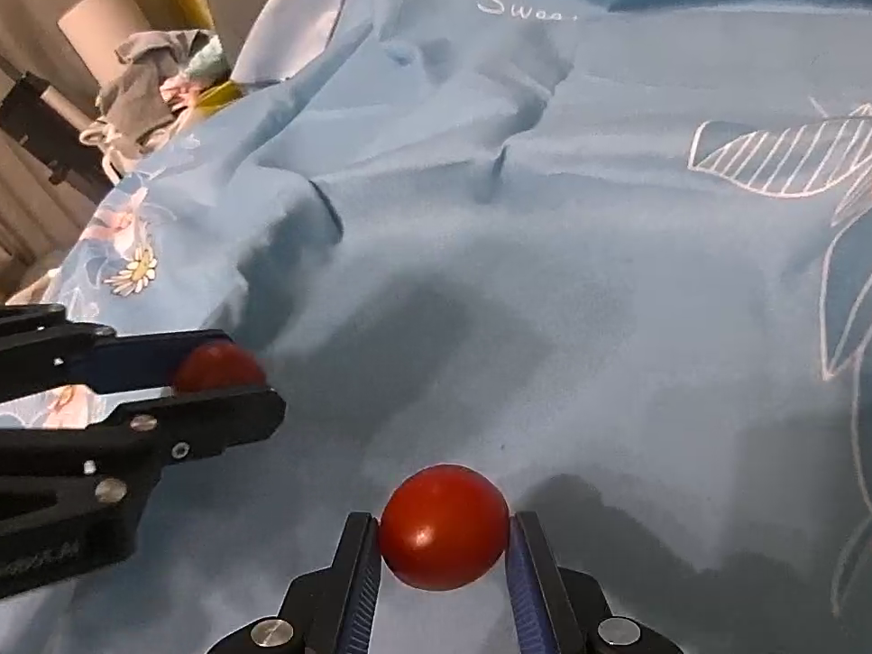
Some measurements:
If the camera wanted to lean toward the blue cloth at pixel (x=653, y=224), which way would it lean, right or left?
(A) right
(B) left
(A) right

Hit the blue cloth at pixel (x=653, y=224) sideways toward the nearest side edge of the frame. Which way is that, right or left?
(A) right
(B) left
(A) right

